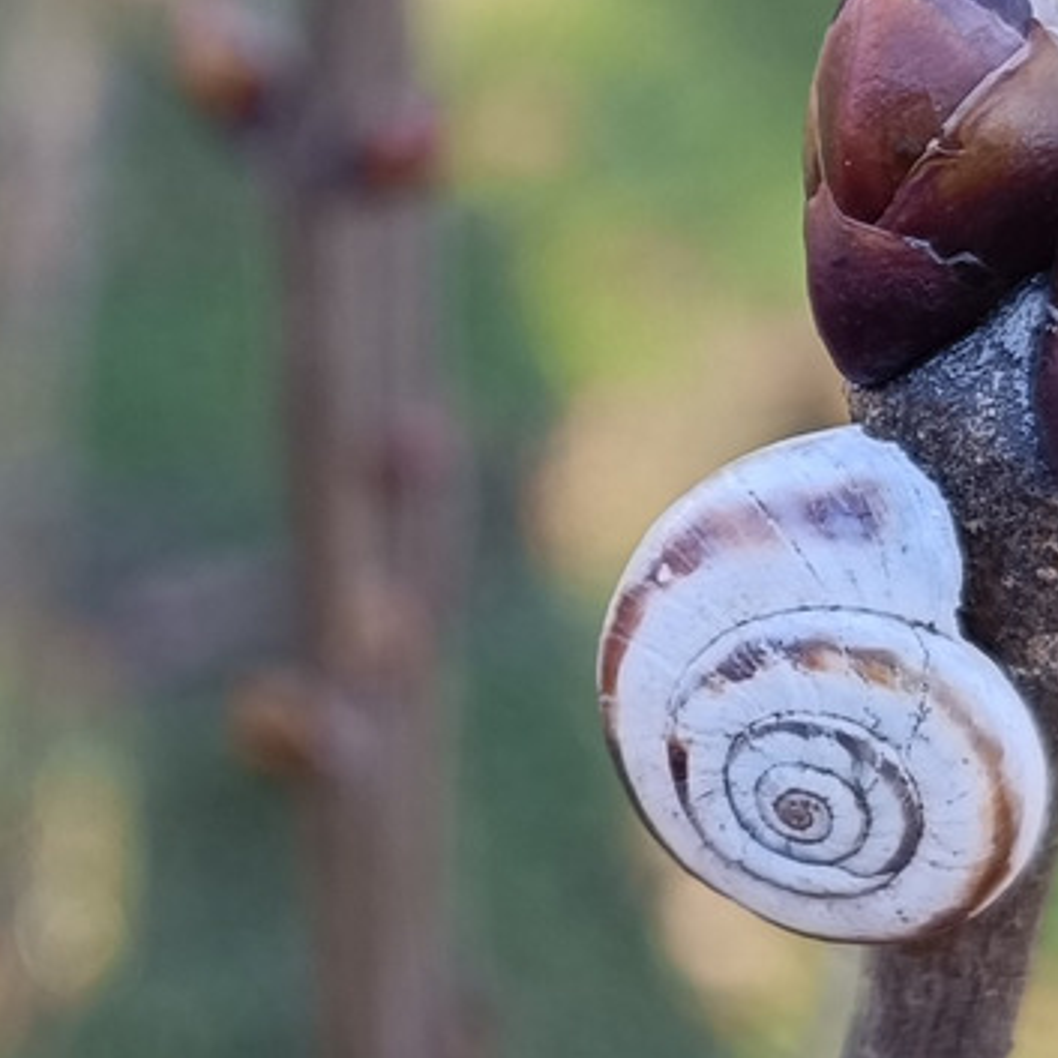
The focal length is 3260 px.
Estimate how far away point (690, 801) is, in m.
0.090
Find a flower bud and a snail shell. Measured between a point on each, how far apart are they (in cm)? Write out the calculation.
Flower bud: pixel (942, 133), depth ~ 7.9 cm
Snail shell: pixel (819, 696), depth ~ 8.8 cm
Offset in the image plane ~ 1.4 cm
Depth offset = 8.8 - 7.9 = 0.9 cm
Distance = sqrt(offset in the image plane**2 + depth offset**2) = sqrt(1.4**2 + 0.9**2) = 1.7 cm
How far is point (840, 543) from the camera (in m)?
0.084
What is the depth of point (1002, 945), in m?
0.087
